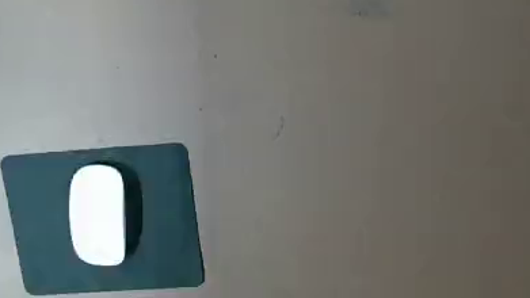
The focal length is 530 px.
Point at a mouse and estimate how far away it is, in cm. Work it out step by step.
Location: (99, 213)
Edge pixels: (97, 164), (97, 264)
Span in the image = 264 - 164 = 100 px
Physical span ≈ 11.0 cm
Distance from the camera = focal length * physical span / span in the image = 530 * 11.0 / 100 = 58.3 cm
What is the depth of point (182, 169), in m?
0.562
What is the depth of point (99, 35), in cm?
53.8
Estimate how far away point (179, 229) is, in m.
0.575
